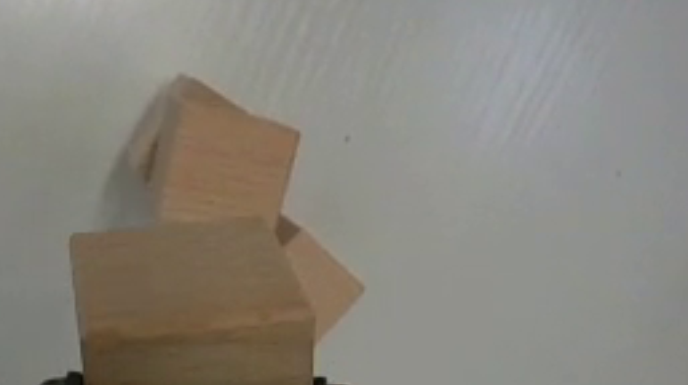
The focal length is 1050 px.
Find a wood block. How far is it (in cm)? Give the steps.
Location: (191, 308)
Edges: (87, 375), (310, 350)
Span in the image = √((310 − 87)² + (375 − 350)²) = 224 px
True span ≈ 2.9 cm
Distance from the camera = focal length × true span / span in the image = 1050 × 2.9 / 224 = 13.6 cm
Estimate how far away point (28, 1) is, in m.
0.318
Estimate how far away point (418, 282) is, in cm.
36.3
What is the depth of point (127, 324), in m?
0.133
